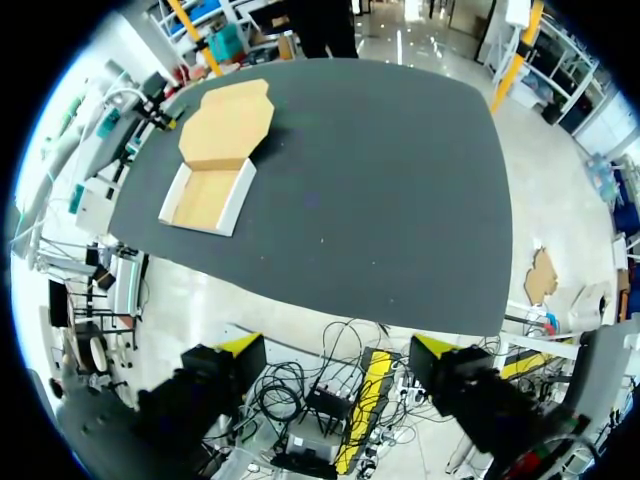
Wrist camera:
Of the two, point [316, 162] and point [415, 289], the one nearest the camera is point [415, 289].
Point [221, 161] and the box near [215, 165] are 3 cm apart.
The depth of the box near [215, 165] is 35 cm.
